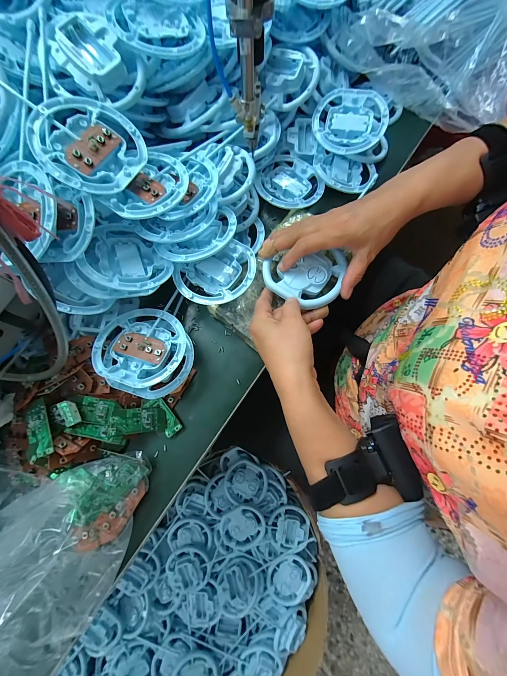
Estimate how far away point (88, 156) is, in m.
0.275
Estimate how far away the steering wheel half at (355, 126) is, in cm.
39.5
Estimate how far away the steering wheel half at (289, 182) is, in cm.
40.7
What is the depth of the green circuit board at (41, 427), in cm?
29.5
